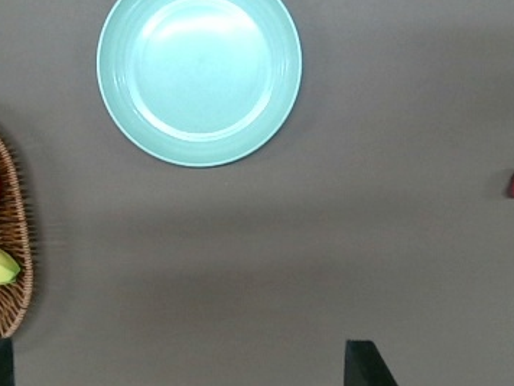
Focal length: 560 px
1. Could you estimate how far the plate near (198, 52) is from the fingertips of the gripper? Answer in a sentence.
The plate near (198, 52) lies roughly 421 millimeters from the fingertips.
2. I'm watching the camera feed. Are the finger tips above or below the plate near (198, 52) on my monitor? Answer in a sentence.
The finger tips appear below the plate near (198, 52) in the photo.
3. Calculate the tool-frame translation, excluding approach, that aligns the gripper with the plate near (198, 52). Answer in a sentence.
The sideways and vertical offset from the gripper's axis to the plate near (198, 52) is 9 millimeters left and 113 millimeters up.
